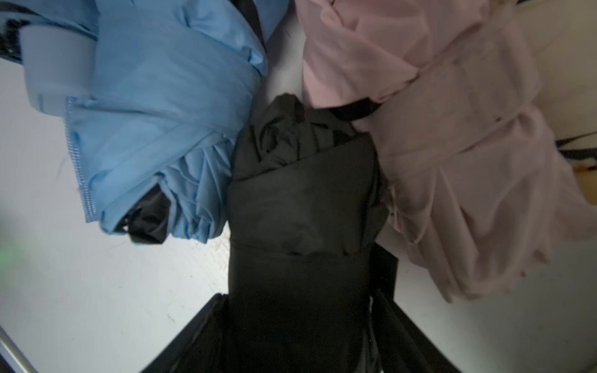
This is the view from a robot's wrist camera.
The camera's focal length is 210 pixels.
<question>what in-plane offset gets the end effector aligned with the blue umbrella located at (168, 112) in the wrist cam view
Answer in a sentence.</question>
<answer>For the TCP to aim directly at the blue umbrella located at (168, 112), the required in-plane correction is 4.7 centimeters to the left and 7.6 centimeters up.</answer>
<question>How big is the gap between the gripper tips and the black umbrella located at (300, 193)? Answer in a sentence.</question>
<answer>Measured at the fingertips, my distance to the black umbrella located at (300, 193) is 5.4 centimeters.</answer>
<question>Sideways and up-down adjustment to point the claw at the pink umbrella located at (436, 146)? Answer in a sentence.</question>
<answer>The planar move that aligns the end effector with the pink umbrella located at (436, 146) is 5.0 centimeters to the right and 6.5 centimeters up.</answer>
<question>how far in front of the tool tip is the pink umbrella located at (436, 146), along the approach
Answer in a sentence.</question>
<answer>The gripper's remaining advance to be level with the pink umbrella located at (436, 146) is 1.3 centimeters.</answer>
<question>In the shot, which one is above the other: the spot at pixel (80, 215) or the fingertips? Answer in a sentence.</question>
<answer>In the shot, the spot at pixel (80, 215) is above the fingertips.</answer>
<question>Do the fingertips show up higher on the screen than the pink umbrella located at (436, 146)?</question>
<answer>No.</answer>
